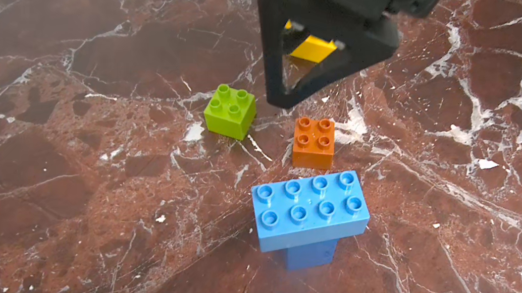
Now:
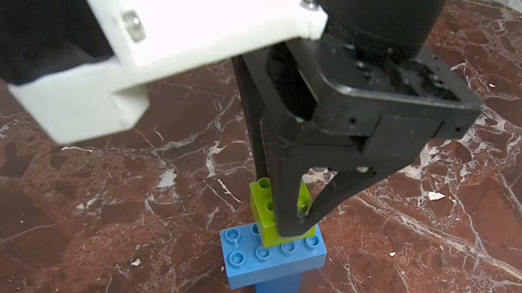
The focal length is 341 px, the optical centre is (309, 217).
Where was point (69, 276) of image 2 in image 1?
[92, 229]
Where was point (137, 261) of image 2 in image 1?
[161, 218]
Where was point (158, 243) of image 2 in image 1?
[184, 200]
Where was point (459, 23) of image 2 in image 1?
out of view
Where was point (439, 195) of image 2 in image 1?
[492, 163]
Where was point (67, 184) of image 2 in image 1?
[91, 133]
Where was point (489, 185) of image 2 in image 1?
out of view
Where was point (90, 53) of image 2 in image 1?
moved
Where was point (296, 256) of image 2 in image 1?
[335, 219]
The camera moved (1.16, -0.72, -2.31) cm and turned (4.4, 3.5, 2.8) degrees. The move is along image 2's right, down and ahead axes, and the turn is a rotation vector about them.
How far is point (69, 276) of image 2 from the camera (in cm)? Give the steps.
Same point in image 1: (92, 229)
Lens distortion: small
With the camera's turn undone = (92, 229) rotated by (-4.4, -3.5, -2.8) degrees = (61, 268)
Shift in x = 61 − 69 = -8 px, too small to triangulate
Depth by eye ≈ 25.2 cm
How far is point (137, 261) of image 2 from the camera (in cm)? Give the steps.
Same point in image 1: (161, 218)
Lens distortion: small
With the camera's turn undone = (161, 218) rotated by (-4.4, -3.5, -2.8) degrees = (136, 253)
Shift in y = 253 − 261 = -8 px, too small to triangulate
Depth by eye ≈ 26.3 cm
